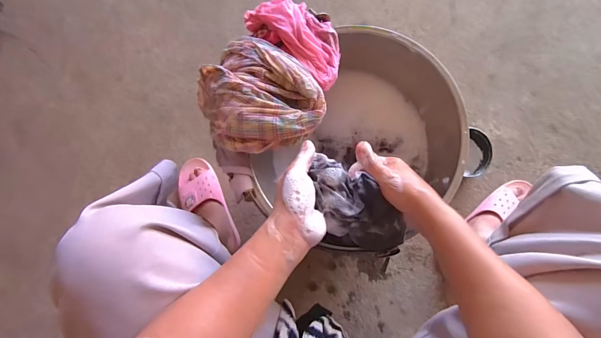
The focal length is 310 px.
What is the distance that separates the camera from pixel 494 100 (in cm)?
71.7

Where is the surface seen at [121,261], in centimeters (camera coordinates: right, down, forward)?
(-16.0, 8.3, 27.5)

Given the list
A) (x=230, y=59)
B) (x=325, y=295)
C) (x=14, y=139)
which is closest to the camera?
(x=230, y=59)

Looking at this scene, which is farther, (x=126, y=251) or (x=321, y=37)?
(x=321, y=37)

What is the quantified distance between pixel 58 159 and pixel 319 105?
76.9cm

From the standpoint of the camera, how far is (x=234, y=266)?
30.1 cm

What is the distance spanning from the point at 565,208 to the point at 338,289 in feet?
1.488

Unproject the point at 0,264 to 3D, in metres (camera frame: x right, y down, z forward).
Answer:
(-0.762, 0.244, 0.781)

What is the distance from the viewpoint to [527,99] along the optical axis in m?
0.709

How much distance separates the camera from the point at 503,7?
0.739m

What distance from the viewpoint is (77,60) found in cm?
85.6

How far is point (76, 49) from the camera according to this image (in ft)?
2.822

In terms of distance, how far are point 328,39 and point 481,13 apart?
52.1cm

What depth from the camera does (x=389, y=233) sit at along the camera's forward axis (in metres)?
0.401

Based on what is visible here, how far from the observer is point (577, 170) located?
40.1 cm

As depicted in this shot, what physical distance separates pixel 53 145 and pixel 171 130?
324 millimetres

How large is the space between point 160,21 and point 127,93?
0.217 meters

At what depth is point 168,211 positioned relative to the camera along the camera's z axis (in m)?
0.389

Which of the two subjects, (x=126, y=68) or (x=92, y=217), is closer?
(x=92, y=217)

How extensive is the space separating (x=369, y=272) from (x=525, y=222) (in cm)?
33.9

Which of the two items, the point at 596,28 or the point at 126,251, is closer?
the point at 126,251

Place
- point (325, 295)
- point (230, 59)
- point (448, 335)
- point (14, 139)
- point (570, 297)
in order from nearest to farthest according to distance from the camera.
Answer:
point (570, 297) < point (448, 335) < point (230, 59) < point (325, 295) < point (14, 139)

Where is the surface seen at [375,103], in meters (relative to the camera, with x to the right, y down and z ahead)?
(0.136, -0.119, 0.560)
